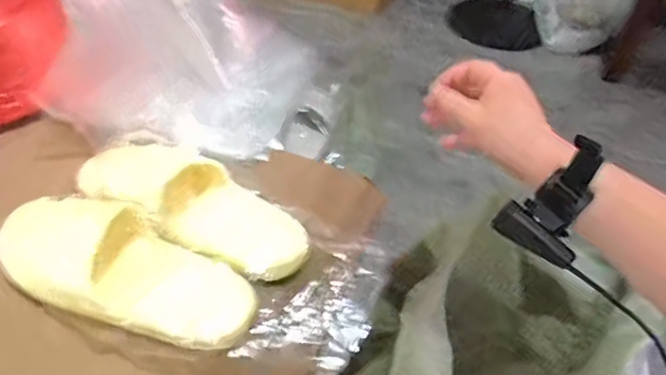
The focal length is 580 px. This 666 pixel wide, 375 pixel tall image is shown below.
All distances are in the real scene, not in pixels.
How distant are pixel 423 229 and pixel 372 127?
1.030ft

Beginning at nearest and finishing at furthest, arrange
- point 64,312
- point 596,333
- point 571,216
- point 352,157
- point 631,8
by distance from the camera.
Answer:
point 571,216 → point 64,312 → point 596,333 → point 352,157 → point 631,8

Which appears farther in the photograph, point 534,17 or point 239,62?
point 534,17

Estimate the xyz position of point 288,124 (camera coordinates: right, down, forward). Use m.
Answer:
(-0.091, -0.129, 1.186)

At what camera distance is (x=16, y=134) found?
0.699 meters

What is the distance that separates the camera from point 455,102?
50.6 centimetres

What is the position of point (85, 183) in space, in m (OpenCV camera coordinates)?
(-0.260, -0.004, 0.610)

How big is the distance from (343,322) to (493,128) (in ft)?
0.736

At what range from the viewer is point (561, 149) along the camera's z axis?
0.459 m

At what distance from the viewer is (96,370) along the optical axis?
511mm

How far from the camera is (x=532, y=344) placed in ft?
2.472

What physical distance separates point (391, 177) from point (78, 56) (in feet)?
3.251

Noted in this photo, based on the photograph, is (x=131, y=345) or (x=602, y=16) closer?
(x=131, y=345)

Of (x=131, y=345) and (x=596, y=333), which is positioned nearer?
(x=131, y=345)

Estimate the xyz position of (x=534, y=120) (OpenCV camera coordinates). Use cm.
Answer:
(16.2, -5.4, 47.3)

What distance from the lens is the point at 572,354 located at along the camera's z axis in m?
0.731

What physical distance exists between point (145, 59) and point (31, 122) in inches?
6.16

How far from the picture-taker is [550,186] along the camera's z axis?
457mm

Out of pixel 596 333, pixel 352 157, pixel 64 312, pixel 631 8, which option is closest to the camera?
pixel 64 312

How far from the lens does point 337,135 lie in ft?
4.125

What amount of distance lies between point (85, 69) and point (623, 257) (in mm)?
629

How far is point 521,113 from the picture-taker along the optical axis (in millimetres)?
477

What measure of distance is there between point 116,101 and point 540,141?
20.07 inches
